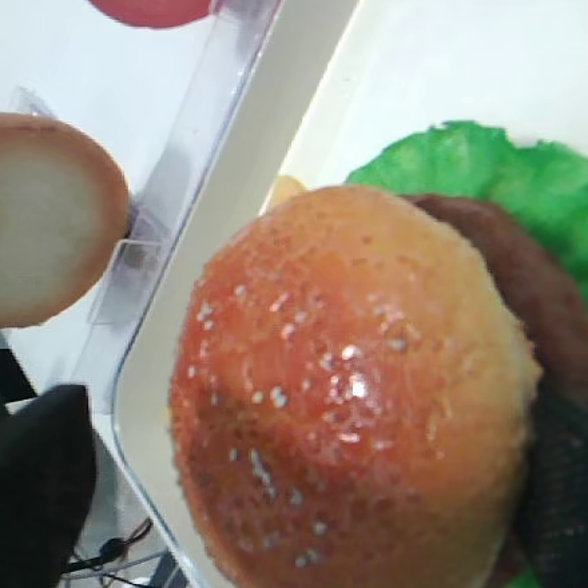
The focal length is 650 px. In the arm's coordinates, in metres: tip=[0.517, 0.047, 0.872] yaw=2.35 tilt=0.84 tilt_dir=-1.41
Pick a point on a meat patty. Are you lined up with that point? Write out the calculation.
Meat patty: at (533, 285)
Where the gripper would land if lowered vertically: (296, 424)
Gap right in the picture ≈ 0.031 m
Gap up in the picture ≈ 0.027 m
Picture right, in the arm's axes = (cos(yaw), sin(yaw)) = (cos(2.35), sin(2.35)) = (-0.703, 0.711)
Picture up, in the arm's axes = (-sin(yaw), cos(yaw)) = (-0.711, -0.703)
Move = gap right · picture right + gap up · picture up = 0.031 · (-0.703, 0.711) + 0.027 · (-0.711, -0.703) = (-0.041, 0.003) m
Target = tip + move = (0.517, 0.047) + (-0.041, 0.003) = (0.476, 0.050) m
Length of the move = √((-0.041)² + 0.003²) = 0.041 m
Lined up (within 0.02 m)? 0.041 ≥ 0.02, so no
